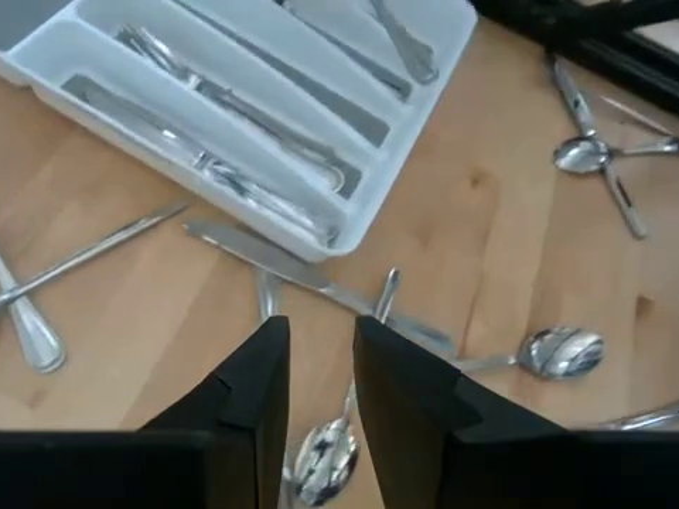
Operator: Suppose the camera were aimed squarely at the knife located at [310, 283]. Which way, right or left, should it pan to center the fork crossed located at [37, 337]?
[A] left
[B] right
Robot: A
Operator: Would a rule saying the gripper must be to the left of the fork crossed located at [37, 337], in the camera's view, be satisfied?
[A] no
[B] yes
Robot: A
